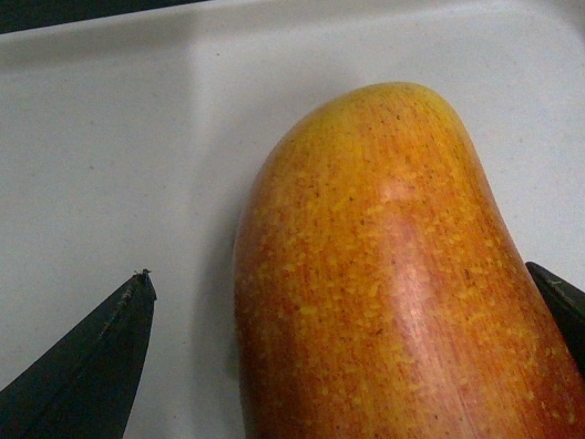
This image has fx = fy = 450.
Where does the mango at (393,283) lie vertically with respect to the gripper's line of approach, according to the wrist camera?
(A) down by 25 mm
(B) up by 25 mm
B
